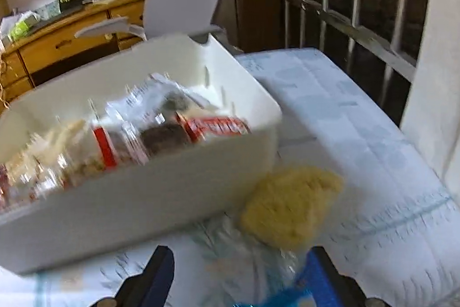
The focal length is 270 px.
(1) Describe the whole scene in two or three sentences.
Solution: A white plastic bin full of wrapped packages sits on a table with a pale, patterned covering, and a yellowish item lies beside it. Two dark gripper fingertips reach in from the bottom edge, with something bright blue near them. Behind the table are a wooden desk with drawers, a pale chair and some metal bars.
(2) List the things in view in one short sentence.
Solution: In view are a white bin of wrapped packages, a yellowish item, a table with a pale patterned covering, dark gripper fingertips, something bright blue, a wooden desk, a pale chair and metal bars.
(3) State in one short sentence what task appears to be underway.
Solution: The gripper seems to be handling packaged food, either picking up the yellowish item on the table or moving items to or from the white bin.
(4) I need the width of the pale yellow snack block at (292, 208). Reply in plain English.
Solution: The true width of the pale yellow snack block at (292, 208) is 0.062 metres.
